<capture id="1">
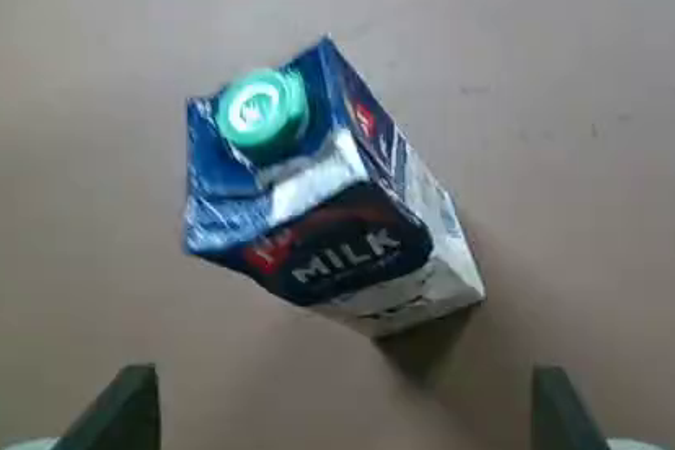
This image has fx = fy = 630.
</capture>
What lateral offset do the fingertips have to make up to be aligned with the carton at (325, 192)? Left by 11 mm
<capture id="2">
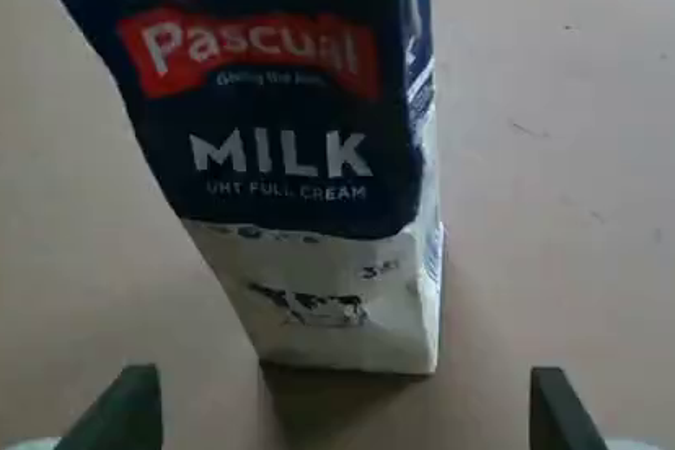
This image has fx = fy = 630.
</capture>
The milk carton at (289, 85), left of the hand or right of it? Left
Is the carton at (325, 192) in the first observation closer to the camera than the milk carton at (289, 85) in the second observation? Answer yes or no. No
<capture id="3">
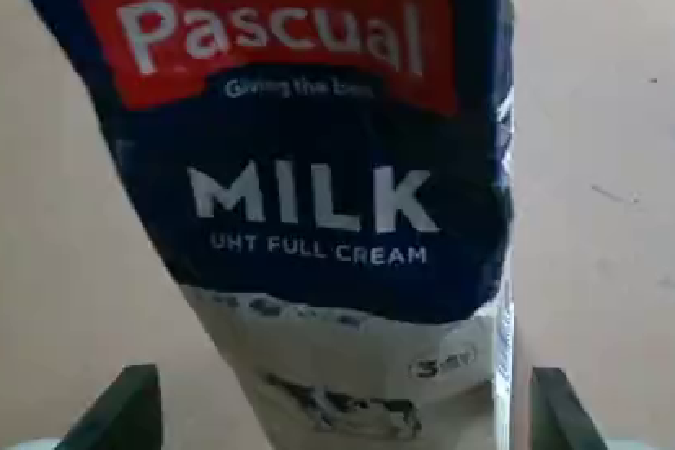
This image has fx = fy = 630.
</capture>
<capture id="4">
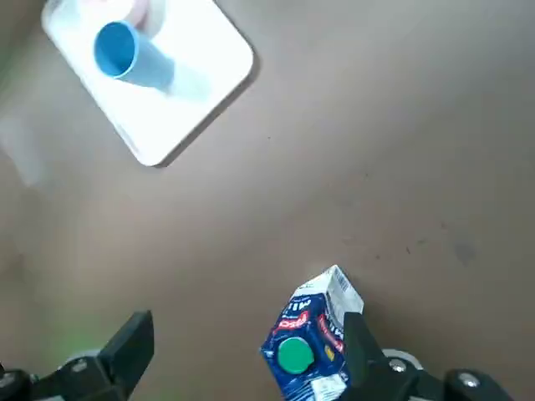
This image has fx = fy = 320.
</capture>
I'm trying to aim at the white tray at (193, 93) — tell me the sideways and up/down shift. Left by 114 mm, up by 187 mm
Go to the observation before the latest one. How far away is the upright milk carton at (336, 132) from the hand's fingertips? About 82 mm
